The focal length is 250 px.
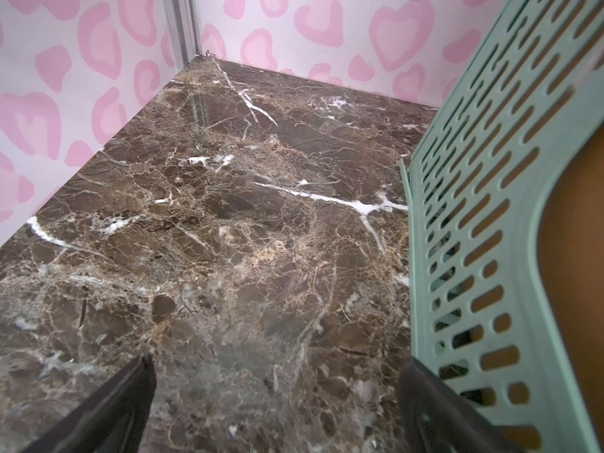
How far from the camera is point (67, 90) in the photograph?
0.23 m

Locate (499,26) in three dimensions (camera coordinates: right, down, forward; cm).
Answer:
(12.7, -12.1, 18.0)

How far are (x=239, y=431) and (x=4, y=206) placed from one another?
10.58 inches

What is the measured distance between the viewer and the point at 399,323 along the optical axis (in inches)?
7.18

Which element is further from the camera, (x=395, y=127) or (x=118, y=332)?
(x=395, y=127)

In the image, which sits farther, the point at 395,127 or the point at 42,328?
the point at 395,127

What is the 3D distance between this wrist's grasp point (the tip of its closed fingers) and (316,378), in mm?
71

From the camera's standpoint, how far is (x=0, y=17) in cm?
16.9

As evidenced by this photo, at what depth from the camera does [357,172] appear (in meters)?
0.27

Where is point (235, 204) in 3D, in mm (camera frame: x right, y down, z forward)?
(-60, -18, 218)

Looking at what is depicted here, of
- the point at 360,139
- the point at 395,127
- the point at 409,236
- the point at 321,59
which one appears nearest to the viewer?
the point at 409,236

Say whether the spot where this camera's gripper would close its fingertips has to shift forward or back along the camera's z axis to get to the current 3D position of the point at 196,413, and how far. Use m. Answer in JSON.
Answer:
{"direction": "forward", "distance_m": 0.038}

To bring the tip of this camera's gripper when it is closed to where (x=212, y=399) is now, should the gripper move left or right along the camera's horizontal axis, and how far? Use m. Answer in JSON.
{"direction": "left", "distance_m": 0.040}

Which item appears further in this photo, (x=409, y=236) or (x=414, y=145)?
(x=414, y=145)

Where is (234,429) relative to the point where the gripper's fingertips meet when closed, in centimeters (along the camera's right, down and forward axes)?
(-2.6, 5.1, 3.8)

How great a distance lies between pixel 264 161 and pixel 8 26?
0.742ft

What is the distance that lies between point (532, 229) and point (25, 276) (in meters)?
0.29

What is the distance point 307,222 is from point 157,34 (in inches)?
12.86

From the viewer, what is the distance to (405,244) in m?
0.22

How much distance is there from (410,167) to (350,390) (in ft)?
0.68

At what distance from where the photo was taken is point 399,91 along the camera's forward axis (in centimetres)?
38.2

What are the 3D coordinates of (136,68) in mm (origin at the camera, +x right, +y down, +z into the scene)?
(-215, -193, 306)

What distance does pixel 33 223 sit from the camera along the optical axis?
0.17 m

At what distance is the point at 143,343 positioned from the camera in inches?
5.73

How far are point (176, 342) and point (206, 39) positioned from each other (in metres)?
0.42

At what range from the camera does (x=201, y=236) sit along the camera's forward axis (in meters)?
0.19

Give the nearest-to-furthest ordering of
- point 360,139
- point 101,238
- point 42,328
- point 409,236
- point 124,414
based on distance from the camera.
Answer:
point 124,414, point 42,328, point 101,238, point 409,236, point 360,139
